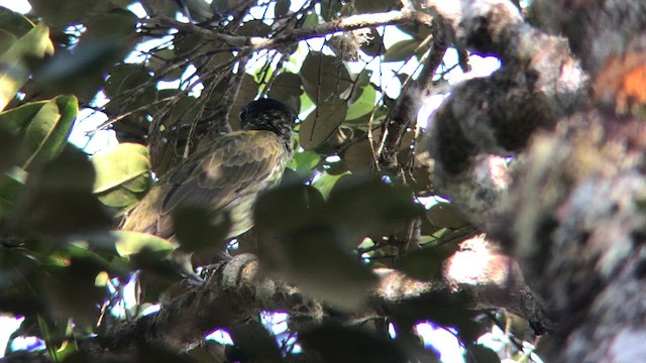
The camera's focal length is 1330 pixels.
Work out how far the thick branch at (x=276, y=294) is from the glossy leaf at (x=138, y=243).
[a] 307 millimetres
[b] 458 millimetres
Answer: a
Work out how far the surface at (x=600, y=243) is from the surface at (x=35, y=115).
[a] 413 millimetres
[b] 685 millimetres
Answer: a
Work out how far the surface at (x=524, y=85) is from the surface at (x=394, y=215).
[a] 670 millimetres
[b] 167 millimetres
[c] 335 millimetres
Answer: b
Quick one: depth of the thick branch at (x=276, y=294)?
[a] 2430 millimetres
[b] 1217 millimetres
Answer: b
Distance of the glossy leaf at (x=138, y=243) from the lens?
[a] 2001 millimetres
[b] 431 millimetres
[c] 929 millimetres
[d] 200 millimetres
Answer: c
